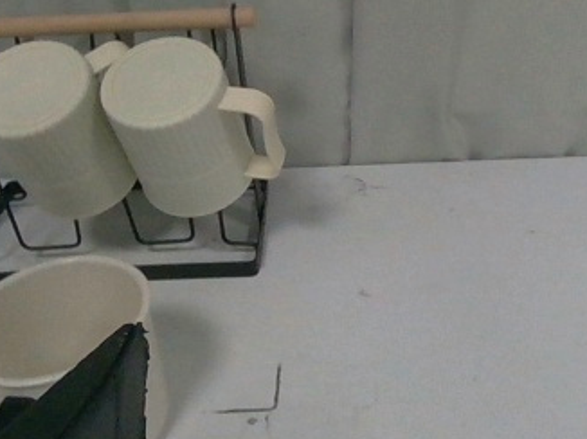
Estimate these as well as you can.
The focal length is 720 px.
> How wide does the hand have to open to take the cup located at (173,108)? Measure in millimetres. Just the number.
85
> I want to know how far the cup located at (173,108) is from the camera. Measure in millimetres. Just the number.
416
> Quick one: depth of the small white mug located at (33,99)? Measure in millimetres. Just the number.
419
